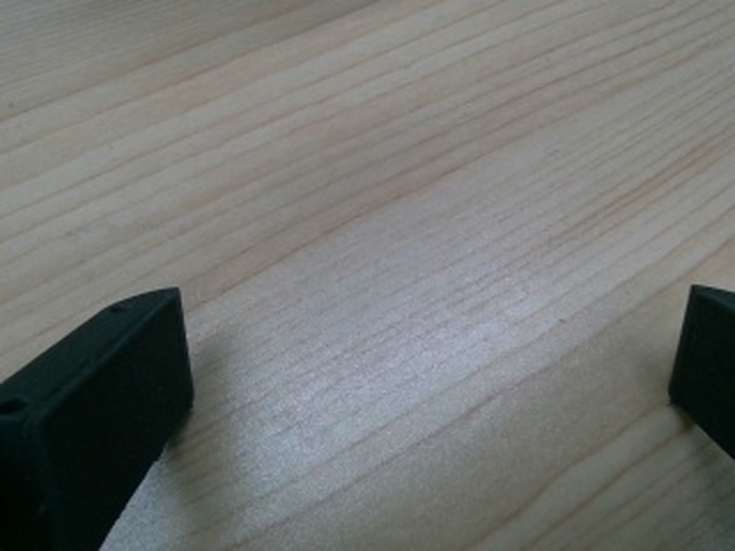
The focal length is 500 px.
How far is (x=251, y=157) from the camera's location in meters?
0.16

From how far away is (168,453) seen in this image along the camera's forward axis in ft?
0.38

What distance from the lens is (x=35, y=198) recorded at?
151mm

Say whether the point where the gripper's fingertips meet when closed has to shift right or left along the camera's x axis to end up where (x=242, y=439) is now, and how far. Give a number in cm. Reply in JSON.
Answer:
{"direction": "left", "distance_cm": 4.2}

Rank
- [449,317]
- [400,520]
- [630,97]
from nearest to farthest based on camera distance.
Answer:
[400,520]
[449,317]
[630,97]

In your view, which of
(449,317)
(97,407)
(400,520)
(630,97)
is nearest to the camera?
(97,407)

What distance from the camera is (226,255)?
0.14m

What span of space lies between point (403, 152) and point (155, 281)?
0.08 meters

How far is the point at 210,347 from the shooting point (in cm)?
12.8

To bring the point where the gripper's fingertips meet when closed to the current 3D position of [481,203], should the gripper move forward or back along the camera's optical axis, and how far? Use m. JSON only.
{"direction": "forward", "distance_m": 0.034}

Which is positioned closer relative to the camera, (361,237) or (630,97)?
(361,237)

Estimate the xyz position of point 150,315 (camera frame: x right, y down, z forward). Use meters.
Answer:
(-0.035, 0.006, 0.081)

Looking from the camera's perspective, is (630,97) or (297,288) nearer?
(297,288)

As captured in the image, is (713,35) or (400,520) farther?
(713,35)

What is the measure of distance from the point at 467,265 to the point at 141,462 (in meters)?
0.09

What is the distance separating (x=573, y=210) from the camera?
14.4 centimetres

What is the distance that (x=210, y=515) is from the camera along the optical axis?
11.0 cm

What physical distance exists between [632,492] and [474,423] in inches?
1.48

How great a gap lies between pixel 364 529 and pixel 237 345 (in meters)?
0.05

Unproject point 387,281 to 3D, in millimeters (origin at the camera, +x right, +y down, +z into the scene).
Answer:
(5, 2, 135)

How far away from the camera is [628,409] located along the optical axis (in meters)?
0.12

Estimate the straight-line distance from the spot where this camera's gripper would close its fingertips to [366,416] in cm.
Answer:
3.1

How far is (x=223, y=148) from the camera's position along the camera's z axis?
6.22 inches

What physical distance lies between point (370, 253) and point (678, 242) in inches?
3.42

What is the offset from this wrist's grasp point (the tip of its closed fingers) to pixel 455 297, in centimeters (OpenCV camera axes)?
(1.1, -0.1, 2.0)

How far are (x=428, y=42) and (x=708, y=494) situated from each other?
15.9 centimetres

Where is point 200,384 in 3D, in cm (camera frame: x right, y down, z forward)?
(-4.1, 2.7, 12.4)
